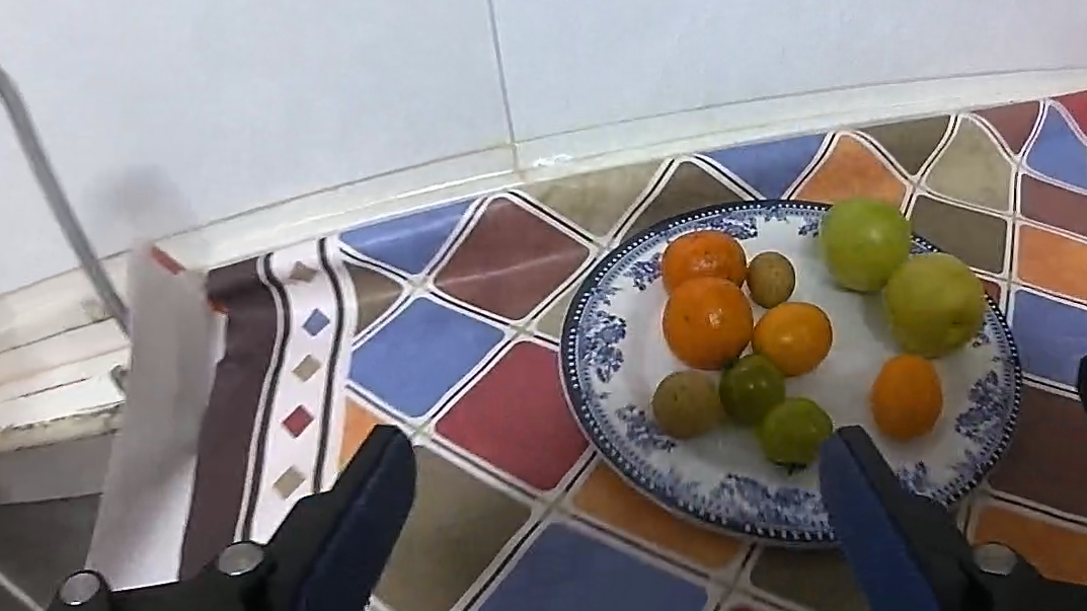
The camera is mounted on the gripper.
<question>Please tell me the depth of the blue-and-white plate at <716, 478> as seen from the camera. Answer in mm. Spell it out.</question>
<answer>Two hundred twenty-five millimetres</answer>
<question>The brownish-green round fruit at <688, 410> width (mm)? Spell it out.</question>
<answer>Twenty-eight millimetres</answer>
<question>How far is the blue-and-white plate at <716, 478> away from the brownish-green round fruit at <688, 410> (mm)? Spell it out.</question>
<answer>Thirty millimetres</answer>
